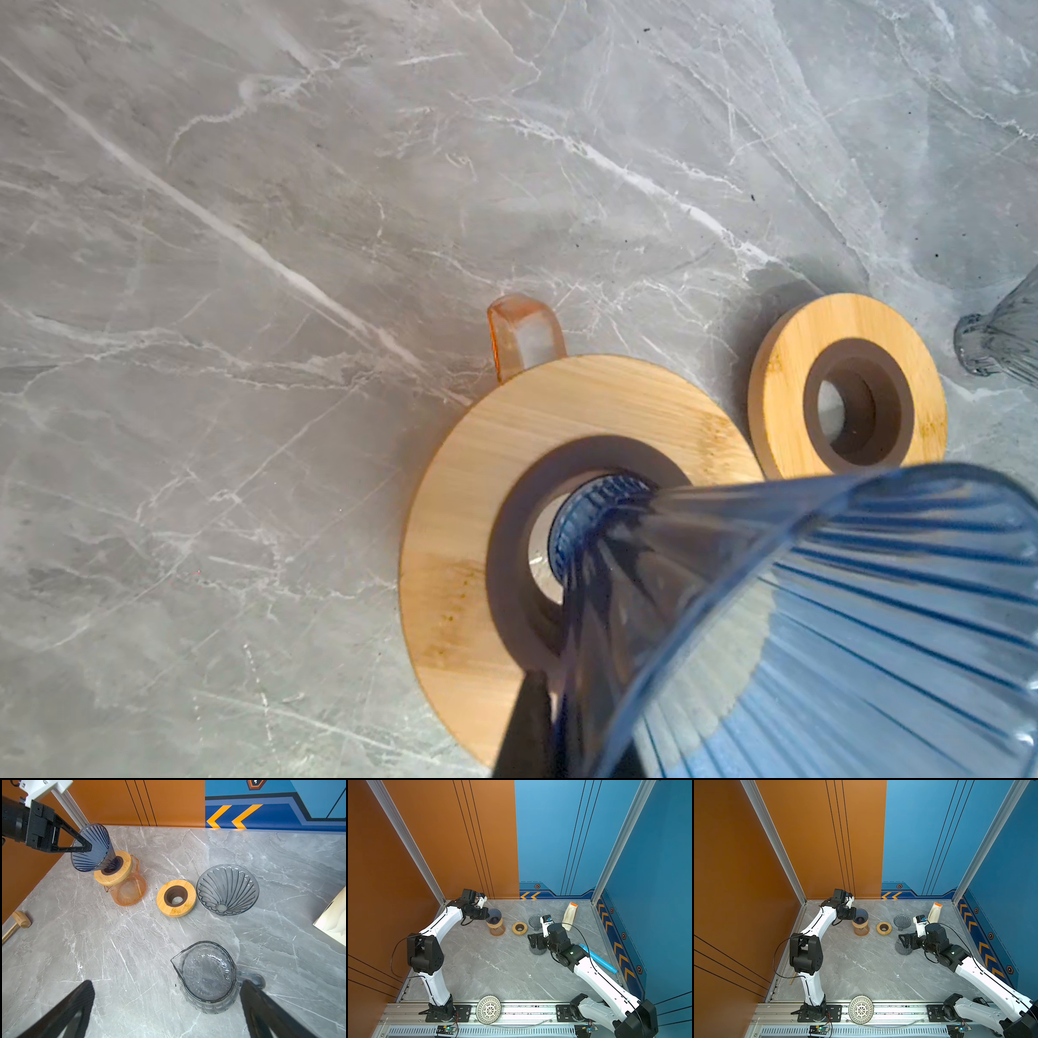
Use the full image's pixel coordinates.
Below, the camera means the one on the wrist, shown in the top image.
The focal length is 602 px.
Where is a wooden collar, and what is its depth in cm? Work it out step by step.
Position in the image: (474, 487)
Opposite edges: (411, 664), (673, 373)
Span in pixels = √((673 - 411)² + (664 - 373)²) = 392 px
Physical span ≈ 9.1 cm
Distance = focal length × physical span / span in pixels = 602 × 9.1 / 392 = 14.0 cm
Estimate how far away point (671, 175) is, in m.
0.284
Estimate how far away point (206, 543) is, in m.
0.212
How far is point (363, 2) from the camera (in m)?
0.250
